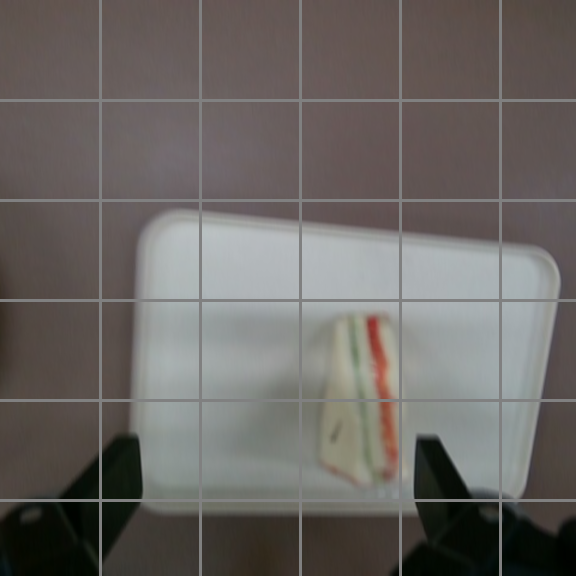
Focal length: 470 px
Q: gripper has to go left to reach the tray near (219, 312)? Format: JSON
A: {"estimate": true}
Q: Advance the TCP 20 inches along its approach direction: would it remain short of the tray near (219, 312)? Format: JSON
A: {"estimate": false}
